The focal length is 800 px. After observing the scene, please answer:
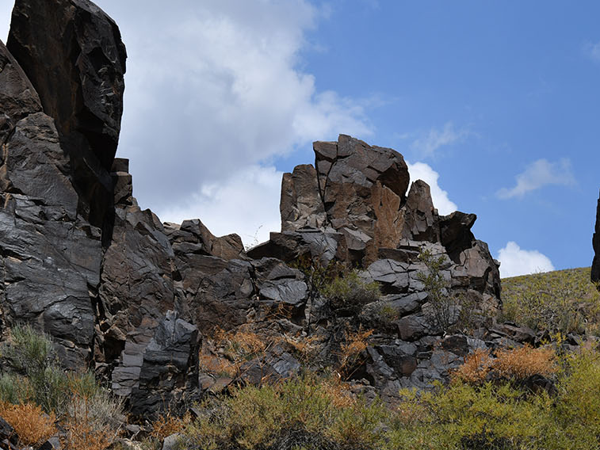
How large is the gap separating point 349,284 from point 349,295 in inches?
10.2

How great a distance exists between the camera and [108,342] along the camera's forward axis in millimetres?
14601

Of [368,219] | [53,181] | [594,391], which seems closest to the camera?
[594,391]

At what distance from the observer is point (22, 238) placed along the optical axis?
46.3 ft

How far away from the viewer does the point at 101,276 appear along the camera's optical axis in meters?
14.9

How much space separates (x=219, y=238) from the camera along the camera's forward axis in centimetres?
1855

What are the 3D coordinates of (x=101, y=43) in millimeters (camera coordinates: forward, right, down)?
(15195, -3759, -3392)

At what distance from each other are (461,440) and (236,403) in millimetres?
3020

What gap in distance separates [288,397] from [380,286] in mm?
7755

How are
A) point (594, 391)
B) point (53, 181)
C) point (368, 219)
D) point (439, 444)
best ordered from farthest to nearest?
point (368, 219) → point (53, 181) → point (594, 391) → point (439, 444)

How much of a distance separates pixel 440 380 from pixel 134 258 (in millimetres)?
6198

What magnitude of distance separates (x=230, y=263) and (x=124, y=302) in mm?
2838

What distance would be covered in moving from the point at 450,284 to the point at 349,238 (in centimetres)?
257

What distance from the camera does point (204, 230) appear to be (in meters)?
18.3

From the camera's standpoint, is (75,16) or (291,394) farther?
(75,16)

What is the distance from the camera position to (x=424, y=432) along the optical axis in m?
10.2

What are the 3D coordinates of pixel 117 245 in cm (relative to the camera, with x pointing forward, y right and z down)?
(1555, -358, 40)

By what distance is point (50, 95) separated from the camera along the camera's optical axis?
50.2 ft

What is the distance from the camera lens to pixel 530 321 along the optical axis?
18.7m

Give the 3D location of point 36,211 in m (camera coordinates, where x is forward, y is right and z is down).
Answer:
(14.47, -4.83, -0.26)

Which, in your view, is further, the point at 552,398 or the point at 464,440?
the point at 552,398

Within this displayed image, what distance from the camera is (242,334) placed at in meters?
15.7
